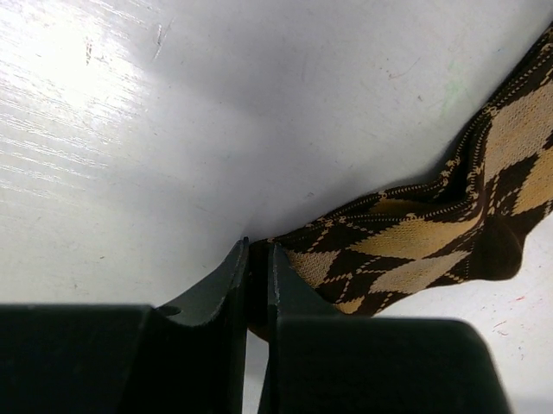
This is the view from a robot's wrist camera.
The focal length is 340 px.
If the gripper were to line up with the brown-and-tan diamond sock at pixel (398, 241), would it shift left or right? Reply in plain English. Compared with the jaws, the brown-and-tan diamond sock at pixel (398, 241) is off to the right.
